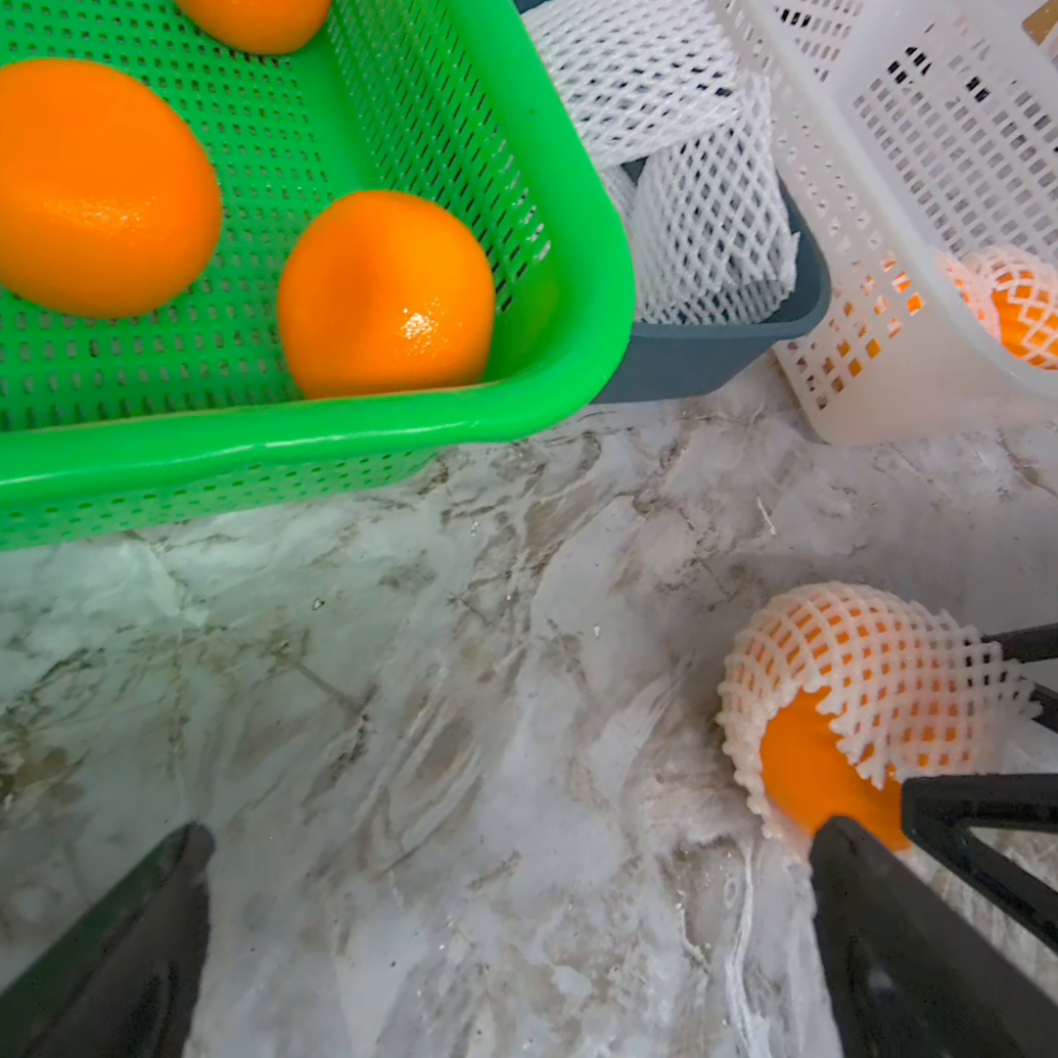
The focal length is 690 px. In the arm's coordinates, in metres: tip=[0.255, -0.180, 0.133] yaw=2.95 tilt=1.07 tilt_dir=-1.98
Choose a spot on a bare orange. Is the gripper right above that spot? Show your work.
Bare orange: at (386, 276)
Where the gripper would land: (347, 895)
Error right in the image ≈ -0.020 m (measured parallel to the ground, though from here the point appears right of the landing spot)
Error up in the image ≈ 0.144 m
Image right, in the arm's axes = (cos(yaw), sin(yaw)) = (cos(2.95), sin(2.95)) = (-0.982, 0.190)
Image up, in the arm's axes = (-sin(yaw), cos(yaw)) = (-0.190, -0.982)
Move = error right × image right + error up × image up = -0.020 × (-0.982, 0.190) + 0.144 × (-0.190, -0.982) = (-0.008, -0.145) m
Target = tip + move = (0.255, -0.180) + (-0.008, -0.145) = (0.247, -0.325) m
Distance to move = √((-0.008)² + (-0.145)²) = 0.145 m
Lined up (within 0.02 m)? 0.145 ≥ 0.02, so no
